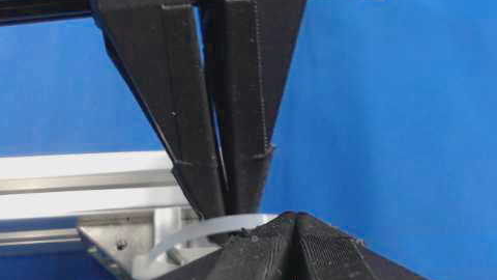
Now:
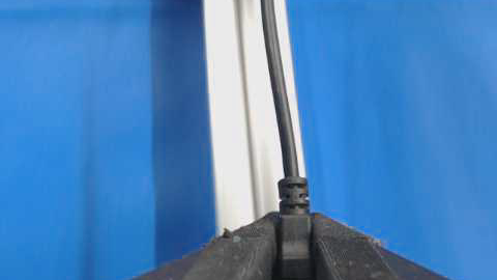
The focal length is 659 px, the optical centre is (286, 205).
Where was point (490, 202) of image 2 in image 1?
out of view
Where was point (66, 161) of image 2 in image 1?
out of view
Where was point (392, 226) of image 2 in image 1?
out of view
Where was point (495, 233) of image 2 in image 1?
out of view
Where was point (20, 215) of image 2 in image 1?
out of view
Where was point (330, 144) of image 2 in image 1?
out of view
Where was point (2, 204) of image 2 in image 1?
out of view
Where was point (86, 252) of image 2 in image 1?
out of view
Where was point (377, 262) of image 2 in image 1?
on the gripper
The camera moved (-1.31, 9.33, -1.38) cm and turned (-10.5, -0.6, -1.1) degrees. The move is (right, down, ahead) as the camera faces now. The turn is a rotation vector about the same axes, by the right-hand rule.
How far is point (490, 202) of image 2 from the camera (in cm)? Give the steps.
Match in image 1: out of view, so can't triangulate
Depth by eye ≈ 25.7 cm
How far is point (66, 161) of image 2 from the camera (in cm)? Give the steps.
Match in image 1: out of view, so can't triangulate
Depth by eye ≈ 25.1 cm
